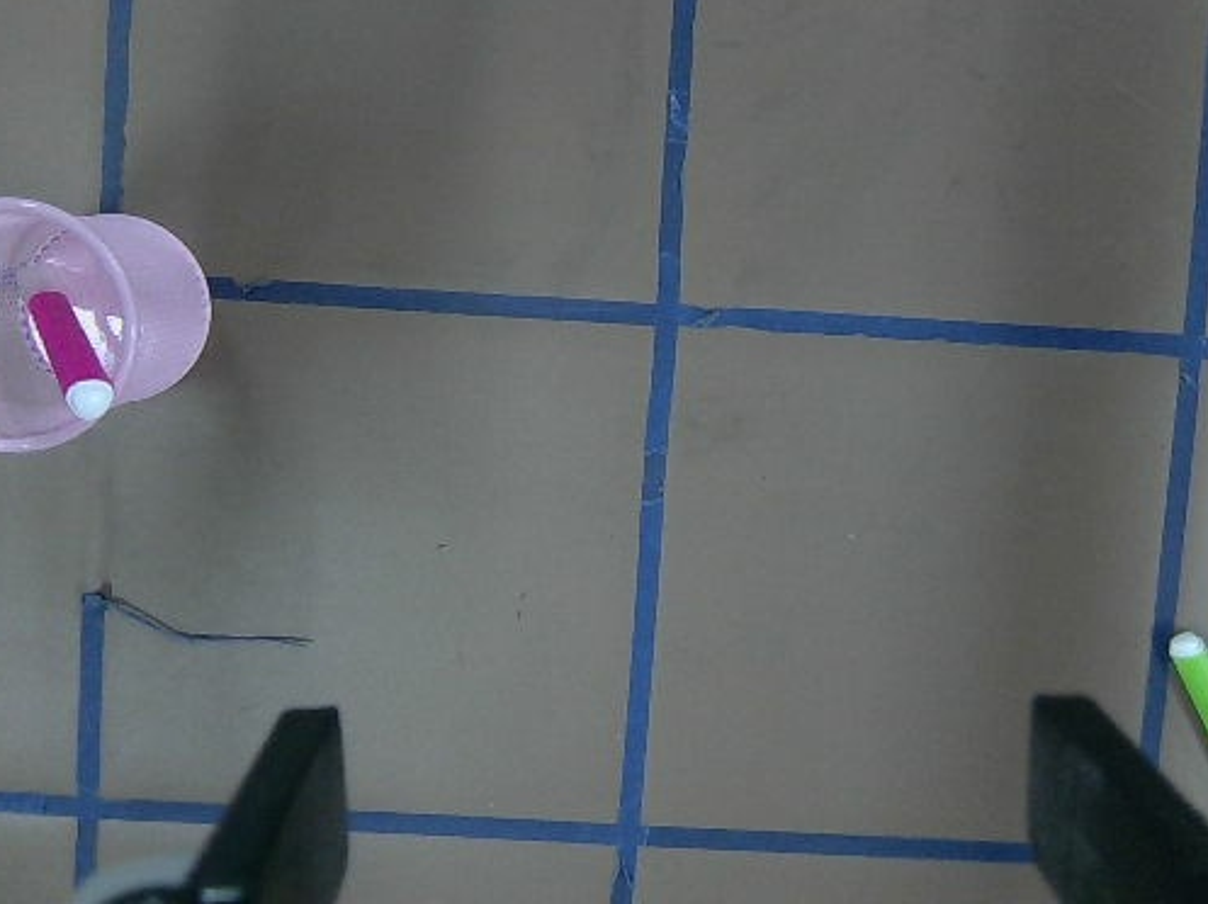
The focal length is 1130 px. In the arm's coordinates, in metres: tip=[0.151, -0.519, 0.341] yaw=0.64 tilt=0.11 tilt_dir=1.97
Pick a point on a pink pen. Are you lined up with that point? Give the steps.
Pink pen: at (74, 363)
Spot straight below the gripper: (605, 448)
Gap right in the image: about -0.190 m
Gap up in the image: about 0.047 m
Image right, in the arm's axes = (cos(yaw), sin(yaw)) = (cos(0.64), sin(0.64)) = (0.802, 0.597)
Image up, in the arm's axes = (-sin(yaw), cos(yaw)) = (-0.597, 0.802)
Move = gap right * image right + gap up * image up = -0.190 * (0.802, 0.597) + 0.047 * (-0.597, 0.802) = (-0.180, -0.076) m
New position = tip + move = (0.151, -0.519) + (-0.180, -0.076) = (-0.029, -0.595) m
Length of the move = sqrt((-0.180)^2 + (-0.076)^2) = 0.195 m
Lined up (within 0.02 m)? 0.195 >= 0.02, so no
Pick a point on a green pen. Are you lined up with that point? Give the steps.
Green pen: at (1192, 659)
Spot straight below the gripper: (605, 448)
Gap right in the image: about 0.262 m
Gap up in the image: about -0.102 m
Image right, in the arm's axes = (cos(yaw), sin(yaw)) = (cos(0.64), sin(0.64)) = (0.802, 0.597)
Image up, in the arm's axes = (-sin(yaw), cos(yaw)) = (-0.597, 0.802)
Move = gap right * image right + gap up * image up = 0.262 * (0.802, 0.597) + (-0.102) * (-0.597, 0.802) = (0.271, 0.075) m
New position = tip + move = (0.151, -0.519) + (0.271, 0.075) = (0.422, -0.444) m
Length of the move = sqrt(0.271^2 + 0.075^2) = 0.281 m
Lined up (within 0.02 m)? 0.281 >= 0.02, so no
